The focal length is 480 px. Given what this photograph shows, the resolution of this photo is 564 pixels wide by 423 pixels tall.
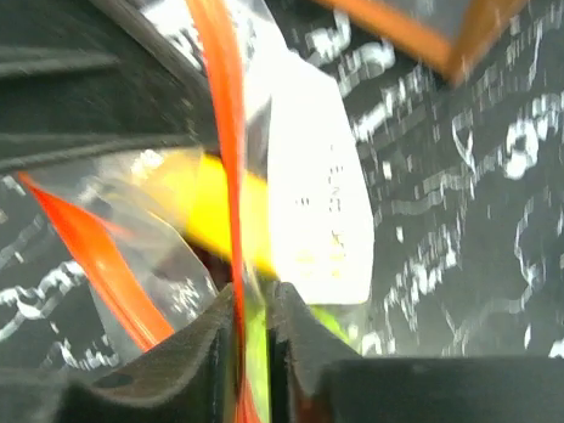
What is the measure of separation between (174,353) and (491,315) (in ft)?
0.88

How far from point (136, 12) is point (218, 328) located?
74 millimetres

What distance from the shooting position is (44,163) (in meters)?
0.12

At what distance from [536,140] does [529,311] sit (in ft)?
0.41

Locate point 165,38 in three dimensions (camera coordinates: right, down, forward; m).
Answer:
(-0.028, -0.041, 0.116)

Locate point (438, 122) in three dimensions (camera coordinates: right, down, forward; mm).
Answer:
(116, -66, 357)

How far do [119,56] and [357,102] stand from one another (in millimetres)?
276

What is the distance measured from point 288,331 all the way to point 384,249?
236mm

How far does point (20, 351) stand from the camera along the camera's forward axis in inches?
12.35

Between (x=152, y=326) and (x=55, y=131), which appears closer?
(x=55, y=131)

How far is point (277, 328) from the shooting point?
100mm

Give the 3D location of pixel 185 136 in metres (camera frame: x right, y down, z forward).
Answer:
(-0.026, -0.020, 0.129)

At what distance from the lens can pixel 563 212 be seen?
0.33 m

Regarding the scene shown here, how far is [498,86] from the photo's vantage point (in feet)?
1.20

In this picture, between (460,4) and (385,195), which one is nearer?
(385,195)

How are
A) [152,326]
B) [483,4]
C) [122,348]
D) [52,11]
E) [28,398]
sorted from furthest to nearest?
[122,348] > [483,4] > [152,326] > [52,11] > [28,398]

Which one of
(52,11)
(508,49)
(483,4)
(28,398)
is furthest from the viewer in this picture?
(508,49)

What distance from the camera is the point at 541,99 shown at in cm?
35.9

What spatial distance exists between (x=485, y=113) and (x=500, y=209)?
77 mm

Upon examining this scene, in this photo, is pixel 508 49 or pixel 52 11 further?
pixel 508 49

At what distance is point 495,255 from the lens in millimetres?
317

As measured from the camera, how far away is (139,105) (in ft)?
0.40

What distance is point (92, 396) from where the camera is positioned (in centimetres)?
4.0
